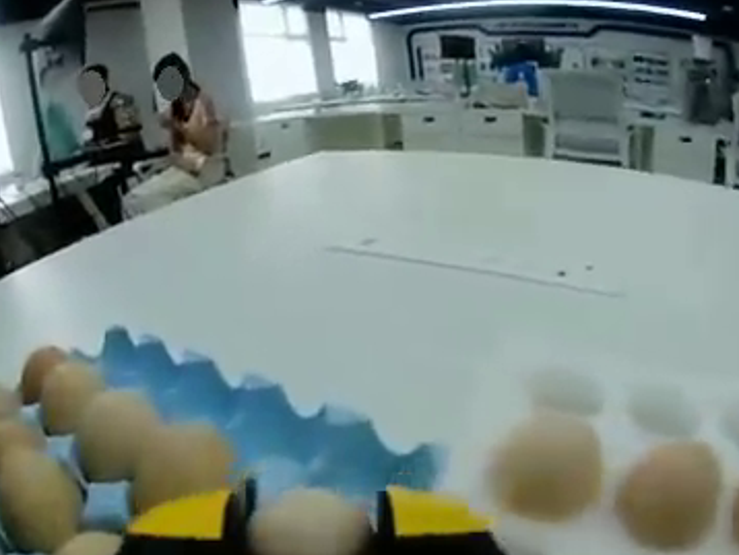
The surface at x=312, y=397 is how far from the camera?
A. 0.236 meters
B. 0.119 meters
A

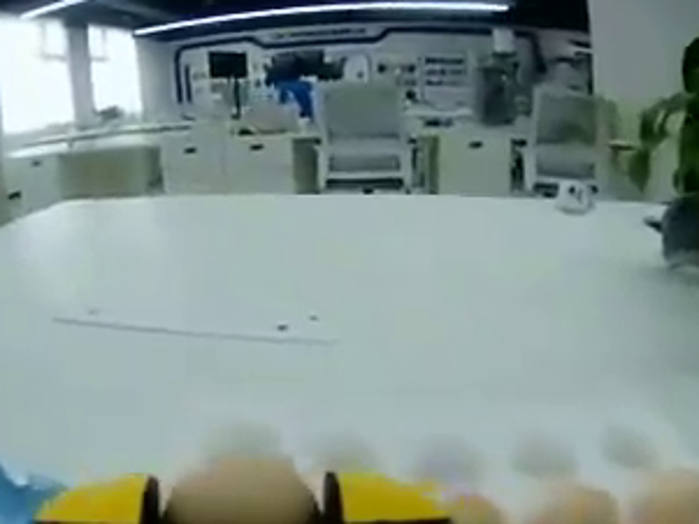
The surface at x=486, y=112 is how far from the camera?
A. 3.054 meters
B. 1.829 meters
A

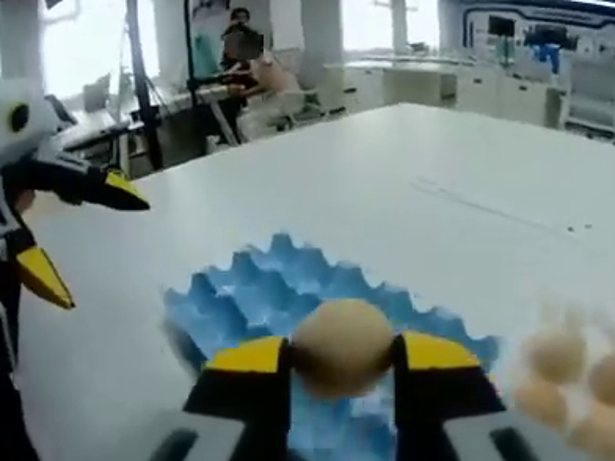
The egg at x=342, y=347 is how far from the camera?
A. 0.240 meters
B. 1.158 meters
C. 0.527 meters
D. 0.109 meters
D

